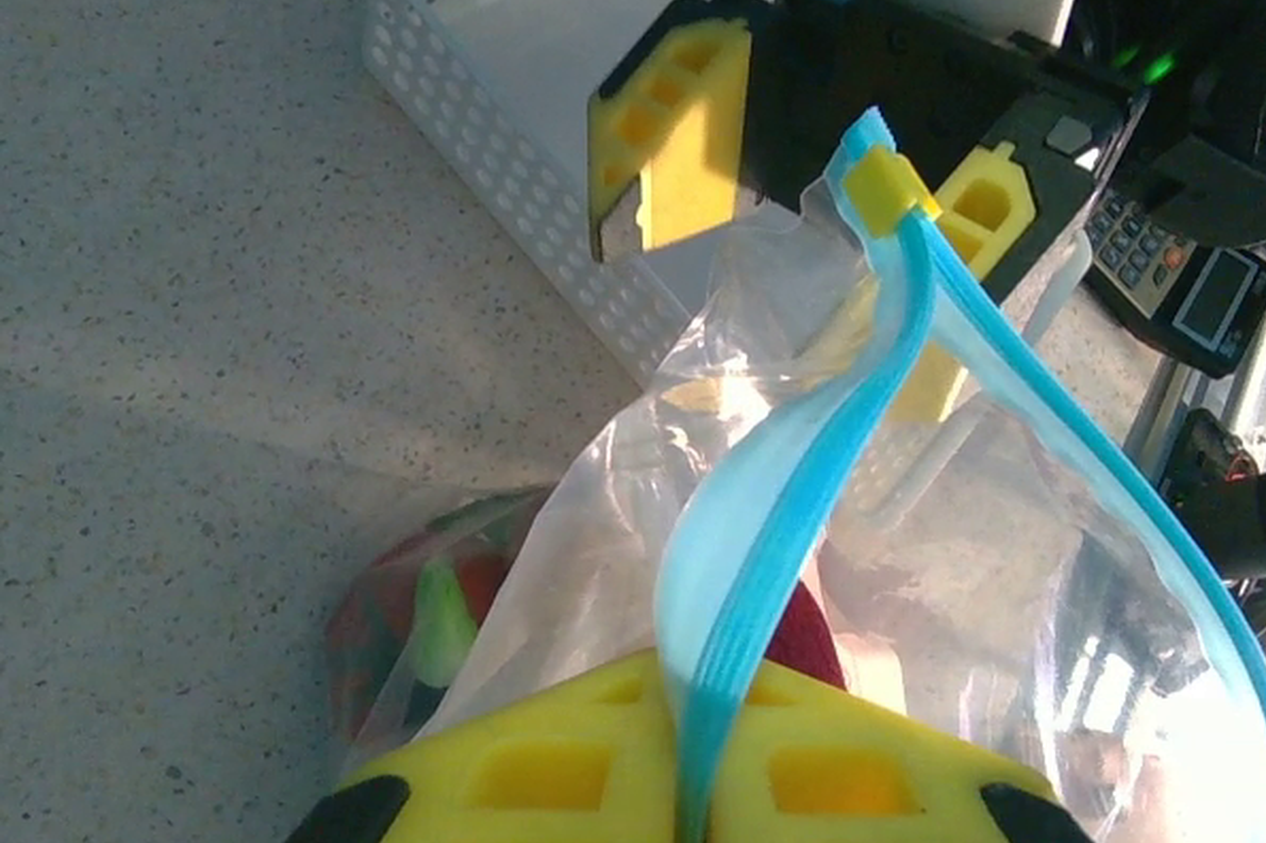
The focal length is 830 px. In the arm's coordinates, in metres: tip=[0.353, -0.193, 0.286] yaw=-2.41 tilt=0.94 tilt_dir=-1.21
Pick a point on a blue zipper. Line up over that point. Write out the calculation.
Blue zipper: at (735, 605)
Going straight down, the gripper lands at: (403, 710)
Error right in the image ≈ -0.010 m (as if seen from straight overhead; perspective puts the point's pixel right of the landing spot)
Error up in the image ≈ 0.005 m
Image right, in the arm's axes = (cos(yaw), sin(yaw)) = (cos(-2.41), sin(-2.41)) = (-0.744, -0.668)
Image up, in the arm's axes = (-sin(yaw), cos(yaw)) = (0.668, -0.744)
Move = error right × image right + error up × image up = -0.010 × (-0.744, -0.668) + 0.005 × (0.668, -0.744) = (0.011, 0.003) m
Target = tip + move = (0.353, -0.193) + (0.011, 0.003) = (0.364, -0.190) m
Length of the move = √(0.011² + 0.003²) = 0.011 m
Lined up to begin with (within 0.02 m)? 0.011 < 0.02, so yes
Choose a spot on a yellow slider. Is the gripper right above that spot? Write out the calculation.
Yellow slider: at (894, 196)
Going straight down, the gripper lands at: (403, 710)
Error right in the image ≈ 0.023 m
Error up in the image ≈ 0.064 m
Image right, in the arm's axes = (cos(yaw), sin(yaw)) = (cos(-2.41), sin(-2.41)) = (-0.744, -0.668)
Image up, in the arm's axes = (-sin(yaw), cos(yaw)) = (0.668, -0.744)
Move = error right × image right + error up × image up = 0.023 × (-0.744, -0.668) + 0.064 × (0.668, -0.744) = (0.026, -0.063) m
Target = tip + move = (0.353, -0.193) + (0.026, -0.063) = (0.379, -0.256) m
Length of the move = √(0.026² + (-0.063)²) = 0.068 m
Lined up (within 0.02 m)? 0.068 ≥ 0.02, so no
